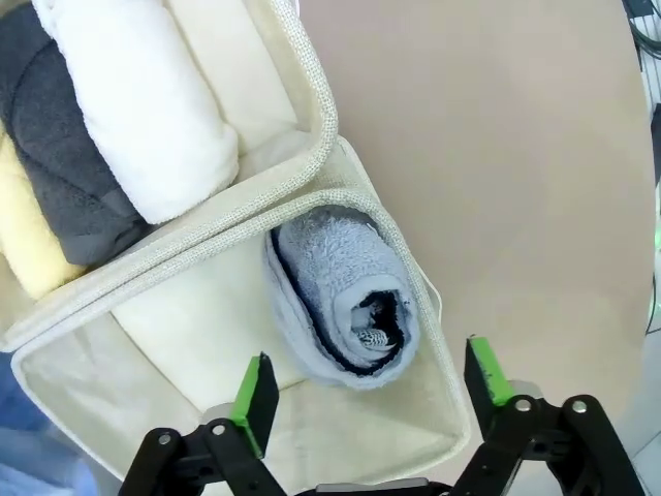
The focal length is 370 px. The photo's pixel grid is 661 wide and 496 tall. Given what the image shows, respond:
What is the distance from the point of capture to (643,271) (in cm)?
35.4

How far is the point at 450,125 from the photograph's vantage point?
0.28 metres

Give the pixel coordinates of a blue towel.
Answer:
(346,280)

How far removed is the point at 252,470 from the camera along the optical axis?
0.08 m

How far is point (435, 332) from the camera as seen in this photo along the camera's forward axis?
0.19 m

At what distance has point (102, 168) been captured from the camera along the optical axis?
20.2cm

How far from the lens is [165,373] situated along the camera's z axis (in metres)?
0.36

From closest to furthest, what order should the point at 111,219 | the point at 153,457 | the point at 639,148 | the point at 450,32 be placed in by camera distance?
the point at 153,457
the point at 111,219
the point at 450,32
the point at 639,148

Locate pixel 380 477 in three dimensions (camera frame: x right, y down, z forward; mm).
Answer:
(39, 169, 245)

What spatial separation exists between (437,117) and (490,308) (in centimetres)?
19.9

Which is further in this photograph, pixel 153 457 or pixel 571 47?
pixel 571 47

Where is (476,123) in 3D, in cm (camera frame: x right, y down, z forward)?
(12.1, -10.6, 27.8)

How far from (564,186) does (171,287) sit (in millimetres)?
379

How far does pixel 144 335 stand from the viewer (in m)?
0.34

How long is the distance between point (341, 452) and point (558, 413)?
0.23 meters

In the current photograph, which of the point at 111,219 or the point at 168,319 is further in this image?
the point at 168,319

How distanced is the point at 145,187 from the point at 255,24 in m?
0.14

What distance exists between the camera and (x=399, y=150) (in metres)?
0.28
